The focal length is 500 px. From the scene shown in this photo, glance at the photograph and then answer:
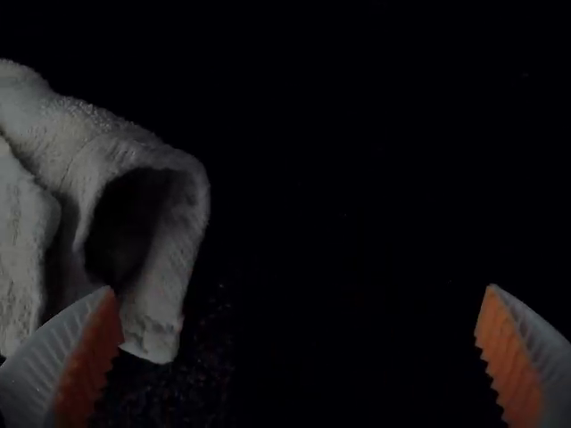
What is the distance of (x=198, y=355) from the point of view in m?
0.162

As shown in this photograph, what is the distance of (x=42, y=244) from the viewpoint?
0.116 metres

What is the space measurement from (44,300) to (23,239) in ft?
0.061

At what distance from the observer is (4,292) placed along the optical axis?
12.8 centimetres

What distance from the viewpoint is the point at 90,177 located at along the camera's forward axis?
0.388 feet

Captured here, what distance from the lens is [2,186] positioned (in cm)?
13.1

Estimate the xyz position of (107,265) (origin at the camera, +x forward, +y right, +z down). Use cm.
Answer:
(14.3, -5.7, 1.3)

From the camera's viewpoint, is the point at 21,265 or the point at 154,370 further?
the point at 154,370

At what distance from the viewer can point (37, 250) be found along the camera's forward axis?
11.7cm

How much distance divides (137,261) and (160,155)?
0.130 feet

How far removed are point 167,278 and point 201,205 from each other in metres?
0.025

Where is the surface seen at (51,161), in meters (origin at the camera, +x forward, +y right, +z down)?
(0.130, -0.072, -0.018)

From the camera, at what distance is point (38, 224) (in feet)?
0.380

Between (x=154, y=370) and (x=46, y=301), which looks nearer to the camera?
(x=46, y=301)

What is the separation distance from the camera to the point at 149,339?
0.149m

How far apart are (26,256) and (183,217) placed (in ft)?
0.165

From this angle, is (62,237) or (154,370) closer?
(62,237)

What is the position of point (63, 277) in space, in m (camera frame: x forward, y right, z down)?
(0.125, -0.064, 0.015)

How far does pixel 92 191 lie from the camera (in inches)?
4.60
